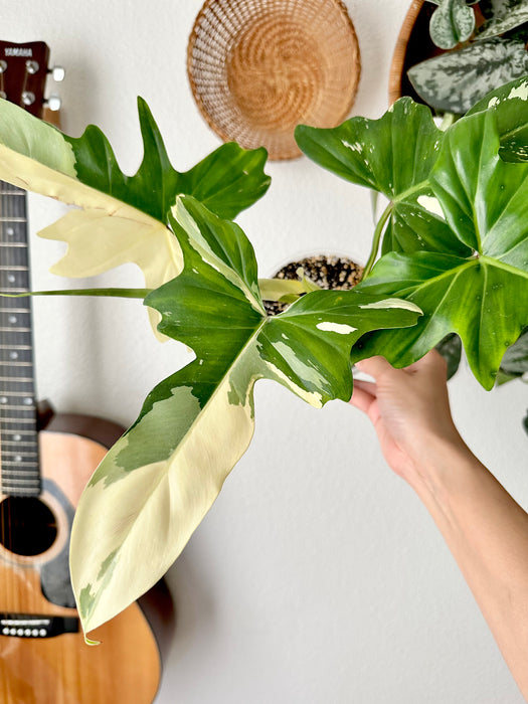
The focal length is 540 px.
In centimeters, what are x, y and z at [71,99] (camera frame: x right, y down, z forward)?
(-33, -43, 93)

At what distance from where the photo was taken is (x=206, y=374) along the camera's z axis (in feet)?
1.20

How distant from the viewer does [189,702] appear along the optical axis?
45.8 inches

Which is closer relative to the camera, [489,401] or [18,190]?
[18,190]

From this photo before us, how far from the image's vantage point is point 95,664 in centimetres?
97

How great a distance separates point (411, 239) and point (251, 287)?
157mm

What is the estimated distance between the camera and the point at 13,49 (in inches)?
30.4

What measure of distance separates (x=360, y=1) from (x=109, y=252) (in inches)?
29.0

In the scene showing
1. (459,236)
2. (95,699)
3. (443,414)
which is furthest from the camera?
(95,699)

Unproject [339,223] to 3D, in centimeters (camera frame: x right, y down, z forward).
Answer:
(14, -24, 99)

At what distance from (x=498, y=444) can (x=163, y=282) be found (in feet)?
2.66

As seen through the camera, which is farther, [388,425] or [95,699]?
[95,699]

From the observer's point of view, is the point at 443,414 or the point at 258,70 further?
the point at 258,70

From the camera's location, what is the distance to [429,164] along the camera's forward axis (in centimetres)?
45

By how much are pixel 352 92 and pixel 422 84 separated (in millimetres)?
254

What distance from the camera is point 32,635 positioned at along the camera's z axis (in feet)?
3.17

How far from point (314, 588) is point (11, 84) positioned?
105 centimetres

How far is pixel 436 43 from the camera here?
638 mm

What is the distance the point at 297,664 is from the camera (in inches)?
45.3

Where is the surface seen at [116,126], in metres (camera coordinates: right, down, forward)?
(-0.26, -0.40, 0.95)

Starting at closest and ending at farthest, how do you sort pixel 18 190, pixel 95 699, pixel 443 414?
pixel 443 414
pixel 18 190
pixel 95 699

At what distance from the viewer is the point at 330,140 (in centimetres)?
47

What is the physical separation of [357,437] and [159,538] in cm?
80
